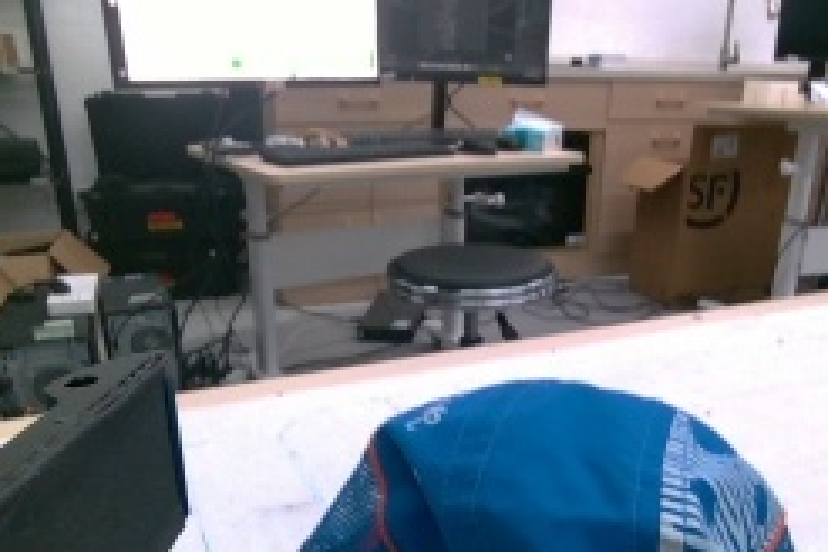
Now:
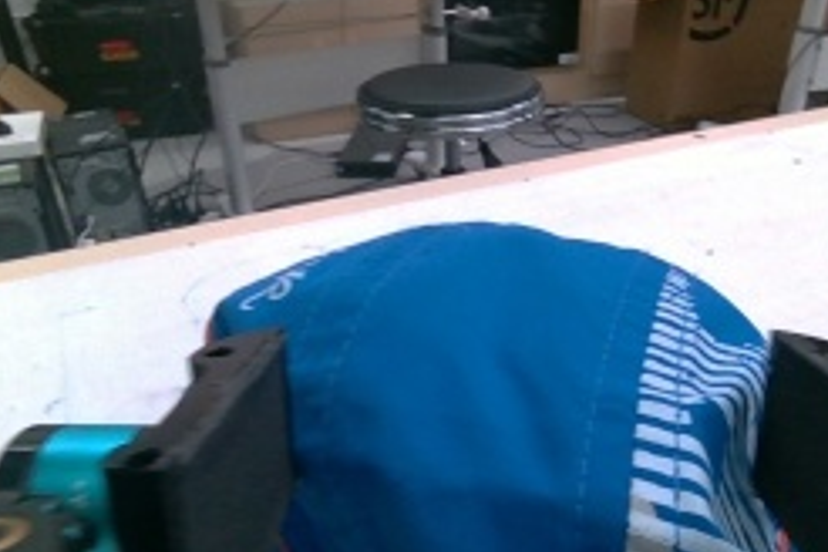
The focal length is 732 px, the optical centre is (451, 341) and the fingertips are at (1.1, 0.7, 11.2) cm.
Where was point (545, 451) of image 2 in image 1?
[612, 500]
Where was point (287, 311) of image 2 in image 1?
[442, 430]
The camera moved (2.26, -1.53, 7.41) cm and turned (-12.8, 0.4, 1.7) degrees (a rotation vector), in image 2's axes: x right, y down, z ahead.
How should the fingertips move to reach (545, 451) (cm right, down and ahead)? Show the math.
In image 1: (612, 500)
Lens distortion: small
Corrected for the turn = (612, 500) rotated by (12.8, -0.4, -1.7) degrees = (605, 329)
Parallax in y = 329 − 451 = -122 px
Pixels from centre = 329 − 341 = -12 px
Depth = (focal length × move down − pixels from centre × move ahead) / parallax = (732 × (-1.53) − (-12) × 7.41) / (-122) = (-1119.96 − (-88.92)) / (-122) = -1031.04 / (-122) = 8.5 cm
Right of the camera = (x − centre x) × depth / focal length = (545 − 451) × 8.5 / 732 = 1.1 cm
Down from the camera = (y − centre y) × depth / focal length = (451 − 341) × 8.5 / 732 = 1.3 cm
Offset = (right, down, depth) − fingertips = (1.1, 1.3, 8.5) − (1.1, 0.7, 11.2) = (0.0, 0.6, -2.7) cm
Would the fingertips close on that exact spot? maybe
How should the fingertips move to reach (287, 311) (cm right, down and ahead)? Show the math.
In image 1: (442, 430)
Lens distortion: small
Corrected for the turn = (442, 430) rotated by (12.8, -0.4, -1.7) degrees = (437, 266)
Parallax in x = 437 − 287 = 150 px
Pixels from centre = 437 − 451 = -14 px
Depth = (focal length × move right − pixels from centre × move ahead) / parallax = (732 × 2.26 − (-14) × 7.41) / 150 = (1654.32 − (-103.74)) / 150 = 1758.06 / 150 = 11.7 cm
Right of the camera = (x − centre x) × depth / focal length = (287 − 451) × 11.7 / 732 = -2.6 cm
Down from the camera = (y − centre y) × depth / focal length = (311 − 341) × 11.7 / 732 = -0.5 cm
Offset = (right, down, depth) − fingertips = (-2.6, -0.5, 11.7) − (1.1, 0.7, 11.2) = (-3.7, -1.2, 0.5) cm
Would the fingertips close on that exact spot? maybe
